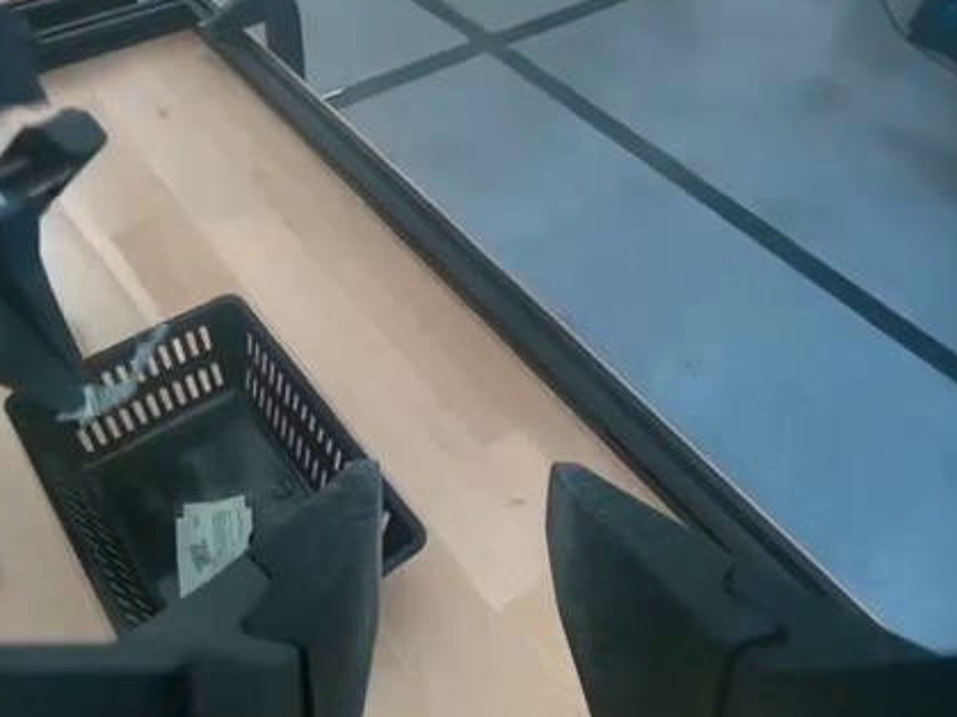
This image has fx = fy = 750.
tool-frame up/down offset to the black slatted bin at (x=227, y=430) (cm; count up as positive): -9.2
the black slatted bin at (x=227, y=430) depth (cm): 36.6
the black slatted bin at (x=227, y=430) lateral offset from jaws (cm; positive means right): -9.1
